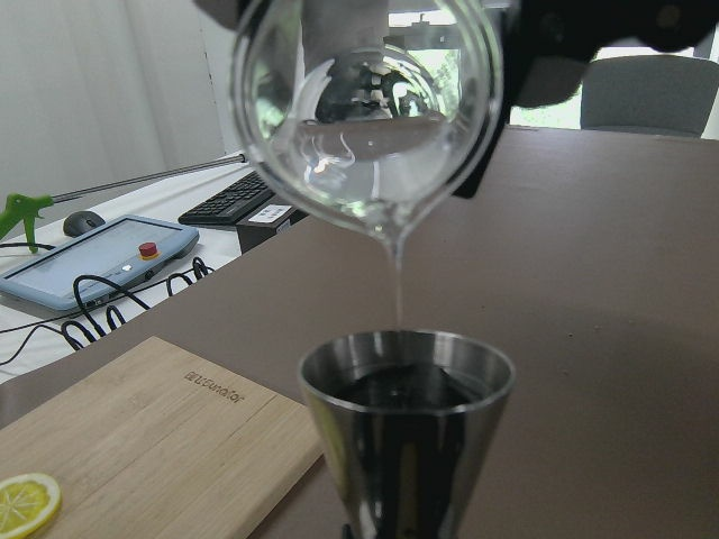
What's the camera's distance to pixel (674, 168)? Measure in cm. Tell me briefly.
Looks like 90.9 centimeters.
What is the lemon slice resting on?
The lemon slice is resting on the wooden board.
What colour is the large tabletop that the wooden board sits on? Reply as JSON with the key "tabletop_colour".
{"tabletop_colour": "brown"}
Work out how far pixel (276, 98) is from the camera's viewpoint. Measure in cm. Tell me briefly.
It's about 9.3 centimeters away.
Please identify which of pixel (183, 153) and the thin stream at (397, 281) is nearest the camera. Tell me briefly.
Going with the thin stream at (397, 281).
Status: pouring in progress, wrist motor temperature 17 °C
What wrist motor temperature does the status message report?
The status message reports a wrist motor temperature of 17 °C.
Farther one, the steel jigger at (407, 432) or pixel (500, 174)? Tell me briefly.
I'd go with pixel (500, 174).
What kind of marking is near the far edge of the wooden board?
There is a line of small dark lettering near the far edge of the board.
